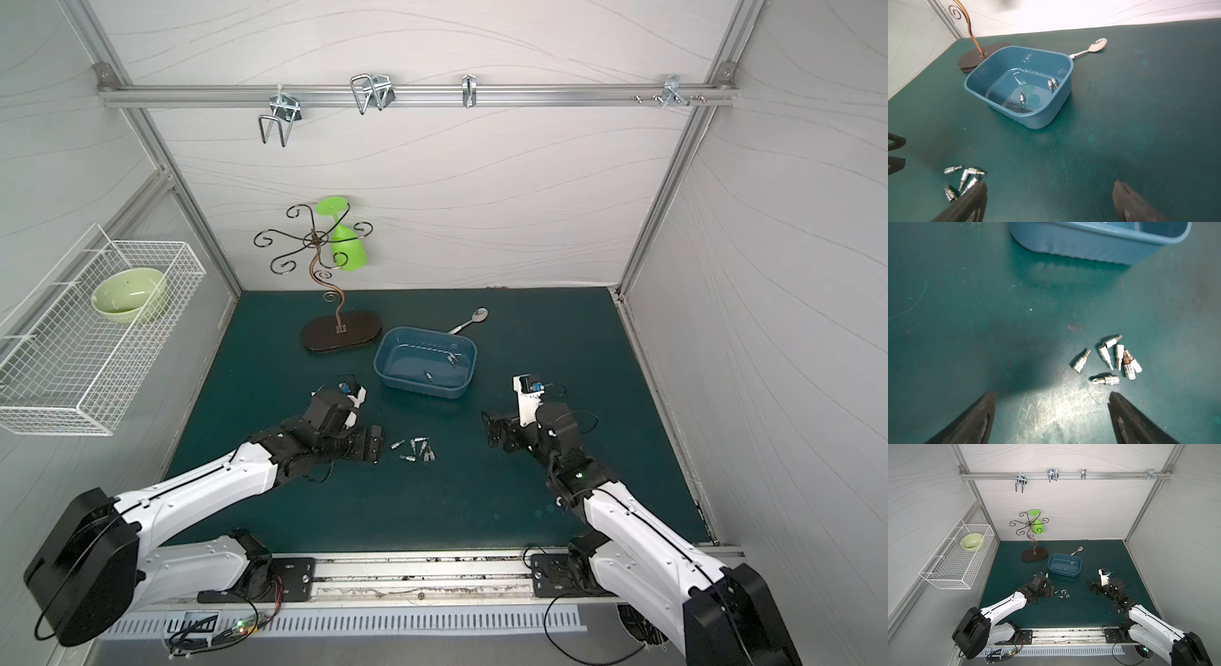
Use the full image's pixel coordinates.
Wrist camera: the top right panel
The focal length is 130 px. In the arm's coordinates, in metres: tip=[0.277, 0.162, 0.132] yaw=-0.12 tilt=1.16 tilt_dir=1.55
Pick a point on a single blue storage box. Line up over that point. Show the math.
Single blue storage box: at (1038, 120)
Where the gripper would land: (1065, 212)
Gap right in the picture ≈ -0.033 m
Gap up in the picture ≈ 0.125 m
Picture right, in the arm's axes = (cos(yaw), sin(yaw)) = (cos(-0.12), sin(-0.12)) = (0.993, -0.120)
Picture up, in the arm's axes = (-sin(yaw), cos(yaw)) = (0.120, 0.993)
Move = gap right × picture right + gap up × picture up = -0.033 × (0.993, -0.120) + 0.125 × (0.120, 0.993) = (-0.018, 0.128) m
Goal = tip + move = (0.277, 0.162) + (-0.018, 0.128) = (0.259, 0.290) m
Length of the move = √((-0.018)² + 0.128²) = 0.129 m
Lined up to begin with (within 0.02 m)? 0.129 ≥ 0.02, so no
